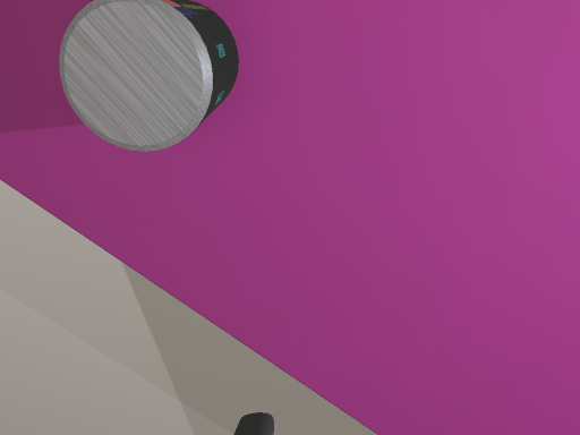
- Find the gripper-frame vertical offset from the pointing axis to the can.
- About 2.3 in up.
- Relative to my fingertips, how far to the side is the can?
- 3.9 in to the left, roughly.
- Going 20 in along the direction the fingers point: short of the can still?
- no
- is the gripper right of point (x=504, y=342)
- no
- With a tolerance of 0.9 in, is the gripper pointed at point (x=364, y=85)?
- no
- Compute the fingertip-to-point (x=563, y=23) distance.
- roughly 12.6 in
